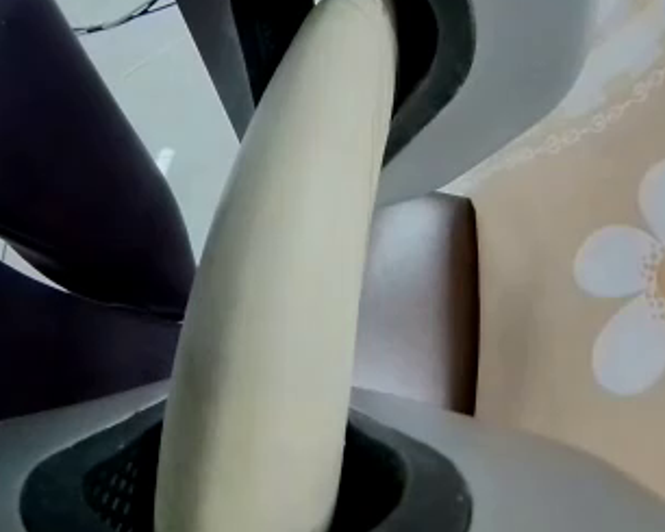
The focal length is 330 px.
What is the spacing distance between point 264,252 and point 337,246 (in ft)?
0.05

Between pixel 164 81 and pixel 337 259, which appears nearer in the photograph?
pixel 337 259

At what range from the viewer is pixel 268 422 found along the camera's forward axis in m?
0.06

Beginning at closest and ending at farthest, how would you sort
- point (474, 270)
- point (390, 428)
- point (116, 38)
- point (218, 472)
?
point (218, 472)
point (390, 428)
point (474, 270)
point (116, 38)

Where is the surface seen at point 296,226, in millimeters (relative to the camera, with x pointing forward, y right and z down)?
(64, -7, -8)

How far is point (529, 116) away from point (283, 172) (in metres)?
0.06

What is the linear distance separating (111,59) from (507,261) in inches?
48.03

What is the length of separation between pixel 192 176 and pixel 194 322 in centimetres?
84.0

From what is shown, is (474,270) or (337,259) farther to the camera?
(474,270)

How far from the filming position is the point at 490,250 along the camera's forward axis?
0.41 meters

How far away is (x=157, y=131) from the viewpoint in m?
0.79

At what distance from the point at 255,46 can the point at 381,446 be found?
11.5cm

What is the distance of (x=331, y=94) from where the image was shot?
69mm

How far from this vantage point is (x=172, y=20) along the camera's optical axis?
823 mm

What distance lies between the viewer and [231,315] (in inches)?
2.40

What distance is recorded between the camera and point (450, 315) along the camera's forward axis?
413mm

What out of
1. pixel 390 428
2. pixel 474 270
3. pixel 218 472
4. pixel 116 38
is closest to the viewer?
pixel 218 472

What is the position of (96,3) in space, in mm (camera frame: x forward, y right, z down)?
(796, -862, -1009)

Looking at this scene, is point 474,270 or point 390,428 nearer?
point 390,428

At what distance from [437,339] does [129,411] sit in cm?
38.5

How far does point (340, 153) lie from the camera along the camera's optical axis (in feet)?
0.23

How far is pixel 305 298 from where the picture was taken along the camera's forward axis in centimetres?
6.2

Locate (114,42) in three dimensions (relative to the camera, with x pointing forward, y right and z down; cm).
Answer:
(79.8, -72.3, -76.9)
